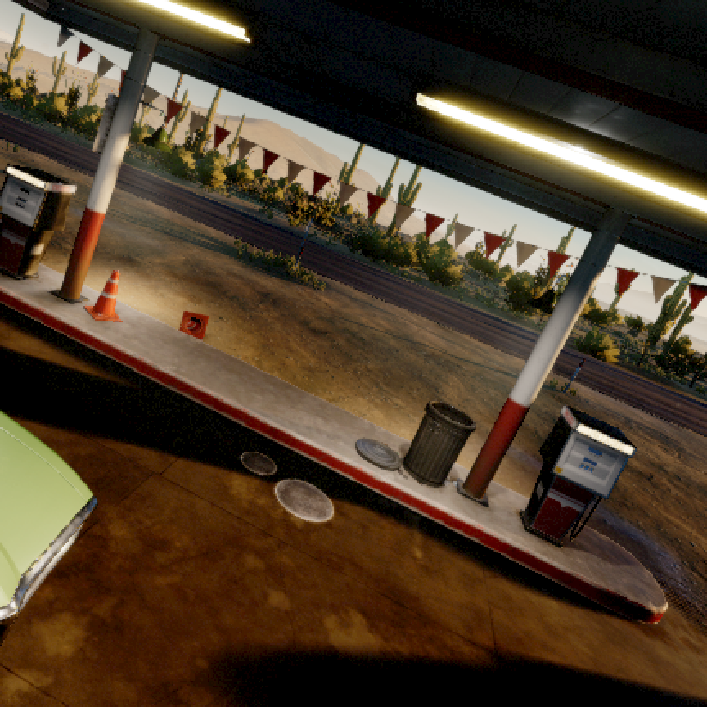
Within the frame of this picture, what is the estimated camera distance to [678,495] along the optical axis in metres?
11.1

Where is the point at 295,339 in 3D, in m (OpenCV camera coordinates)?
(-1.21, -0.32, 10.50)

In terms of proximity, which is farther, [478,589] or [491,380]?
[491,380]

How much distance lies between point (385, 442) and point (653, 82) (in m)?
5.63

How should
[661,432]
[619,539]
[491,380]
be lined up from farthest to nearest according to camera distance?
[661,432], [491,380], [619,539]

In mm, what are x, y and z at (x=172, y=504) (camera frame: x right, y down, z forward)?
(-1644, 1337, 4747)

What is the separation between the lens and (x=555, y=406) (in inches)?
530

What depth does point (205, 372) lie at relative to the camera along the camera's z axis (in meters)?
7.06

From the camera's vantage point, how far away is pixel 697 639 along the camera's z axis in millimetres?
6745

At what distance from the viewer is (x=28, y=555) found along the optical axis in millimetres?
2651

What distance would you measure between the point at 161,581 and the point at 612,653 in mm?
4489

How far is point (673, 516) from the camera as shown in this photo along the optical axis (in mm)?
10007

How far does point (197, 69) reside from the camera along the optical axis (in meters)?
8.52

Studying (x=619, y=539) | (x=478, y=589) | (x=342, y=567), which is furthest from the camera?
(x=619, y=539)

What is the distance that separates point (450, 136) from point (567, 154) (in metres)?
1.98

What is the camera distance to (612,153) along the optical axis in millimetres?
4322

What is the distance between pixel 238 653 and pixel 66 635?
1.12 metres

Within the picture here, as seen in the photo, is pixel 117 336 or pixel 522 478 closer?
pixel 117 336

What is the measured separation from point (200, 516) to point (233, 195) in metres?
31.8

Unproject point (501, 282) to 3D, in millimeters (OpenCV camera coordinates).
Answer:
(13186, -6700, 48312)

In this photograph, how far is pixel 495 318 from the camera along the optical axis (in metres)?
25.0

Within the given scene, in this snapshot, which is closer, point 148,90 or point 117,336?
point 117,336

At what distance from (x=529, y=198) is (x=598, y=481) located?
432 centimetres
